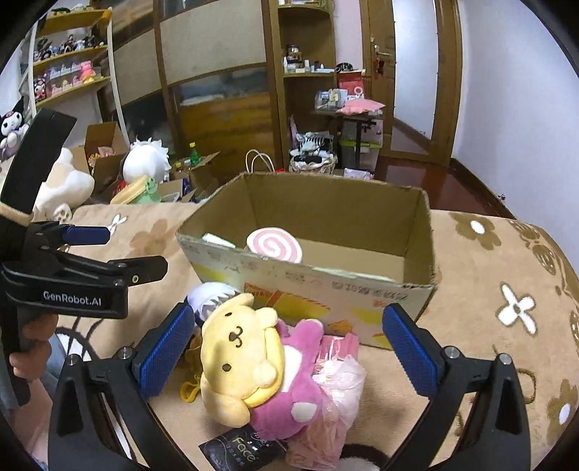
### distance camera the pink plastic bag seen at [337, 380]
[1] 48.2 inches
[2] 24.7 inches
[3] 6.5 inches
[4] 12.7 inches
[3]

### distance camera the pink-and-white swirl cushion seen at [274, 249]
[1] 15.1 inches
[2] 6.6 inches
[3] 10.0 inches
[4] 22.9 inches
[3]

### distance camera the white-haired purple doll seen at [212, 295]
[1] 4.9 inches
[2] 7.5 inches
[2]

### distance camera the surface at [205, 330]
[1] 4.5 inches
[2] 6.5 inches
[2]

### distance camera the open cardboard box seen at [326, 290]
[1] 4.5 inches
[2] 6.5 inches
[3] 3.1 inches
[2]

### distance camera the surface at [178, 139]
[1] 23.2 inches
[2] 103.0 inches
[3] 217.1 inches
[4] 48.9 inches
[4]

